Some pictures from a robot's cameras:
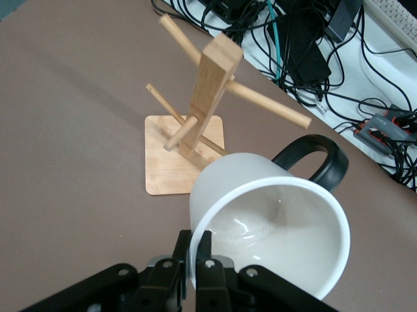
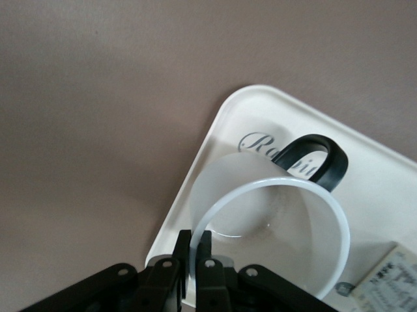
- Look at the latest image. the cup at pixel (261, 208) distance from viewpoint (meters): 0.225
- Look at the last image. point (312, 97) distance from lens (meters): 0.216
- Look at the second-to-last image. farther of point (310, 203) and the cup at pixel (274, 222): cup at pixel (274, 222)
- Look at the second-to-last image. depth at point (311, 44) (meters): 0.594
